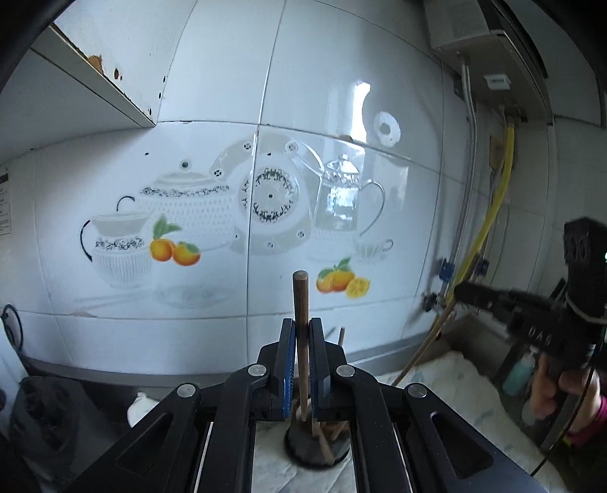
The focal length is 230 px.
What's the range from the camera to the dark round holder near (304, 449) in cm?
~29.8 centimetres.

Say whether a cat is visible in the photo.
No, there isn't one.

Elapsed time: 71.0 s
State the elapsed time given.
The elapsed time is 71.0 s.

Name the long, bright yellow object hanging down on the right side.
It is a yellow hose or pipe.

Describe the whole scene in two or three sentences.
A black two-jawed gripper points toward a counter against a white tiled wall decorated with pictures of crockery and fruit. Wooden sticks stand in a dark round holder on a pale covering, with one stick between the gripper's jaws. On the right, a hand is near another black device, and a yellow hose hangs from a box on the wall.

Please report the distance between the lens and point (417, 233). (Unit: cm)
~43.9 centimetres.

